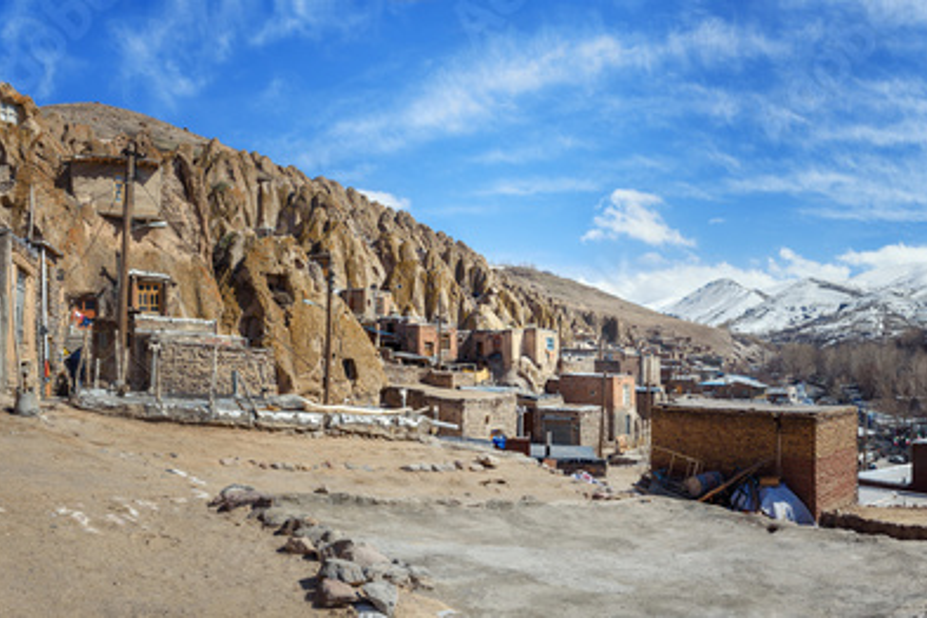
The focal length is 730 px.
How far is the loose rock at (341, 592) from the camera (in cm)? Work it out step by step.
Edges: (317, 592), (358, 592)
Actual size ≈ 33.7 cm
Size in pixels = 358 - 317 = 41 px
Distance = focal length * actual size / size in pixels = 730 * 33.7 / 41 = 600.0 cm
